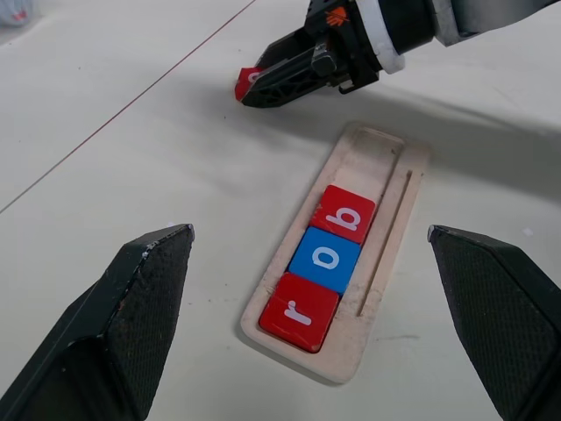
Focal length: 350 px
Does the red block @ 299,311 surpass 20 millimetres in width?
yes

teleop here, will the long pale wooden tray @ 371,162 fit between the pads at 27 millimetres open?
no

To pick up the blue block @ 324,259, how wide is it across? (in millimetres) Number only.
31

